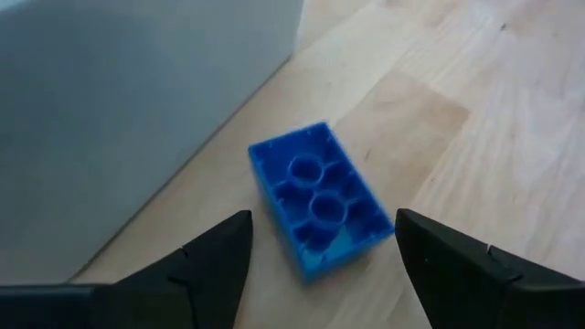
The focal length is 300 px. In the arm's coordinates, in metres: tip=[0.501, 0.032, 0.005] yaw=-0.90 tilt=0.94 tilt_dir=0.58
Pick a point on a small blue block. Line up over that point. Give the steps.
Small blue block: pixel (320, 196)
Going straight down, the gripper lands at: (322, 218)
Error right in the image ≈ -0.004 m
Error up in the image ≈ 0.002 m
Image right, in the arm's axes = (cos(yaw), sin(yaw)) = (cos(-0.90), sin(-0.90)) = (0.622, -0.783)
Image up, in the arm's axes = (-sin(yaw), cos(yaw)) = (0.783, 0.622)
Move = error right · image right + error up · image up = -0.004 · (0.622, -0.783) + 0.002 · (0.783, 0.622) = (-0.001, 0.004) m
New position = tip + move = (0.501, 0.032) + (-0.001, 0.004) = (0.500, 0.036) m
Length of the move = √((-0.001)² + 0.004²) = 0.004 m
Lined up already (within 0.02 m)? 0.004 < 0.02, so yes
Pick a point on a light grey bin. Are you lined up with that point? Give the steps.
Light grey bin: pixel (137, 110)
Going straight down, the gripper lands at: (322, 218)
Error right in the image ≈ -0.058 m
Error up in the image ≈ 0.013 m
Image right, in the arm's axes = (cos(yaw), sin(yaw)) = (cos(-0.90), sin(-0.90)) = (0.622, -0.783)
Image up, in the arm's axes = (-sin(yaw), cos(yaw)) = (0.783, 0.622)
Move = error right · image right + error up · image up = -0.058 · (0.622, -0.783) + 0.013 · (0.783, 0.622) = (-0.026, 0.054) m
New position = tip + move = (0.501, 0.032) + (-0.026, 0.054) = (0.475, 0.086) m
Length of the move = √((-0.026)² + 0.054²) = 0.060 m
Lined up (within 0.02 m)? 0.060 ≥ 0.02, so no
